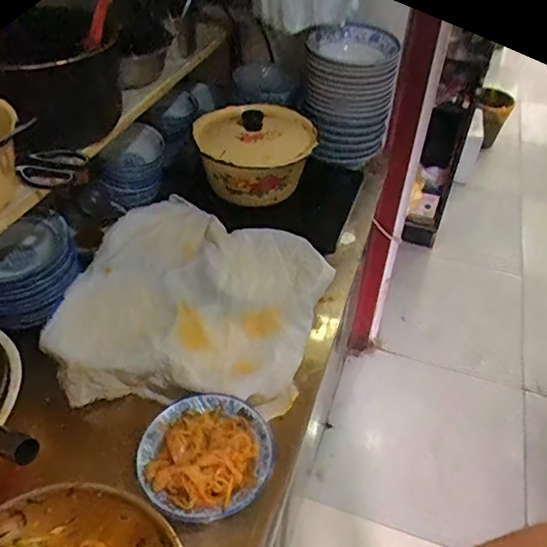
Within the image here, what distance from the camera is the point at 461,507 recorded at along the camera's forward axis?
1.641 m

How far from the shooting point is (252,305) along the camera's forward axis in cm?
83.6

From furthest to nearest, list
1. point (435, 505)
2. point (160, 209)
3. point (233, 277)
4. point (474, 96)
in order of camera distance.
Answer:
point (435, 505) > point (474, 96) > point (160, 209) > point (233, 277)

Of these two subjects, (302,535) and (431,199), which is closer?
(302,535)

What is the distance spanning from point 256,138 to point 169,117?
27.1 centimetres

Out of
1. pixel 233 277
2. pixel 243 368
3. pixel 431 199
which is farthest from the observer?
pixel 431 199

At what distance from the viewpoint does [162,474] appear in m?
0.642

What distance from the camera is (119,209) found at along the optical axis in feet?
3.360

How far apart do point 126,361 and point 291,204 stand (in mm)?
547

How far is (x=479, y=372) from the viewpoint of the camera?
181.1cm

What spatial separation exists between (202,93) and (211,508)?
989 millimetres

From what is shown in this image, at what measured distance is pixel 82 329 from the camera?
782 millimetres

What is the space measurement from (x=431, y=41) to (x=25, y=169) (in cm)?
85.4

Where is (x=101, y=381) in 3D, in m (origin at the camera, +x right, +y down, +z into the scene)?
(-0.243, 0.152, 0.729)

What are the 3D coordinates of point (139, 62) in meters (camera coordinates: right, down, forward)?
(-0.234, -0.370, 0.907)

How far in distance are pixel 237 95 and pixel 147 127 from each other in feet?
1.015

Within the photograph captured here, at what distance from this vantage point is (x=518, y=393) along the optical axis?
177.1 cm

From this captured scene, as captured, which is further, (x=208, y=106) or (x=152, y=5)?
(x=208, y=106)

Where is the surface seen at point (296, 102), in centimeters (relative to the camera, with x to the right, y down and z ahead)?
(5.1, -38.0, 114.8)

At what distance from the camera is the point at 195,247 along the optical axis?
0.894 meters

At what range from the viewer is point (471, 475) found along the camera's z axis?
5.579 feet

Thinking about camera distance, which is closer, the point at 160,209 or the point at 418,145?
the point at 160,209

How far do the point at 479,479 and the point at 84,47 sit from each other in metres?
1.686
